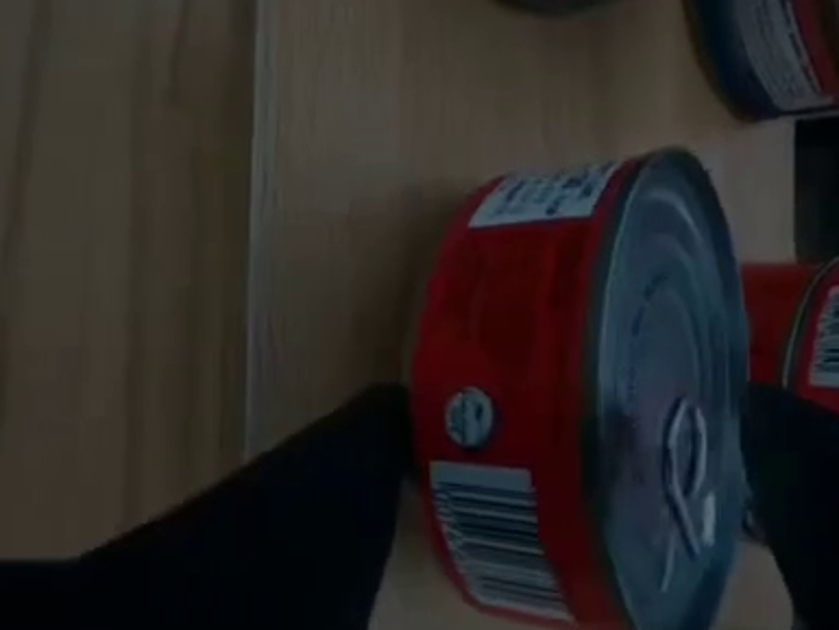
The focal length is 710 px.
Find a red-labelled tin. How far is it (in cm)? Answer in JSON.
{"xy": [585, 406], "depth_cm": 9.6}
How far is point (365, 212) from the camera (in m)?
0.13
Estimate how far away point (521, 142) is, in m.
0.16
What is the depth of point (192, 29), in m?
0.25
